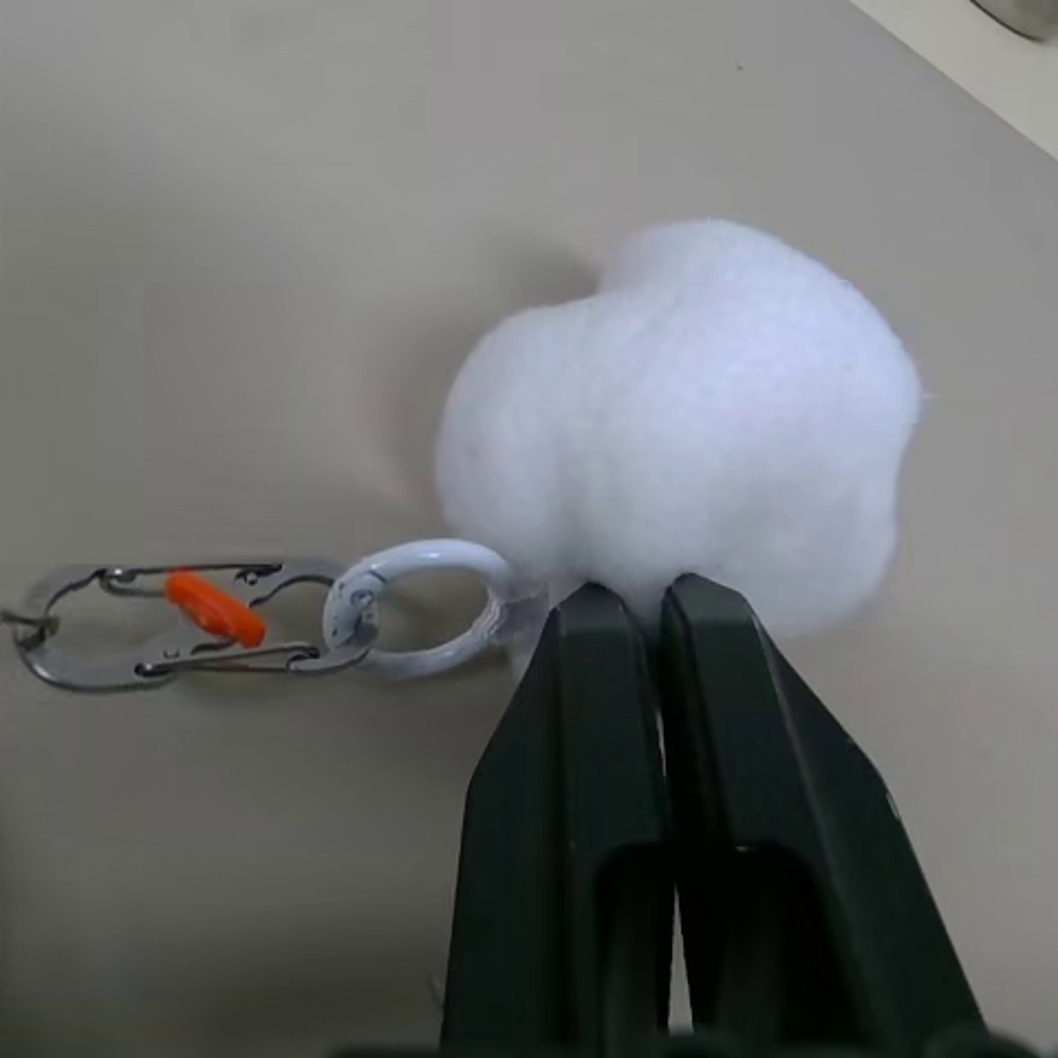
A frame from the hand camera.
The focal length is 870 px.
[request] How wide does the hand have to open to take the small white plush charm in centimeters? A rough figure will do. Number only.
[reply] 6
